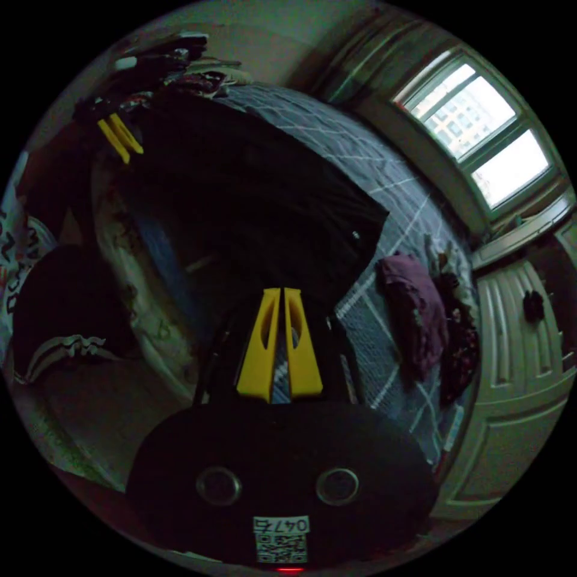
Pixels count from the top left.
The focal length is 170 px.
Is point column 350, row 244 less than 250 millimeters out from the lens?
no
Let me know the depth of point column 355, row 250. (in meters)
0.401 meters
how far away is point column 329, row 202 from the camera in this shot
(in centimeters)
42.7 centimeters
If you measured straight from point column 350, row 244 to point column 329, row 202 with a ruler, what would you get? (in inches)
5.3 inches
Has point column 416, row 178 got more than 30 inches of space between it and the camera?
yes
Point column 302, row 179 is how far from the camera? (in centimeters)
42.0 centimeters
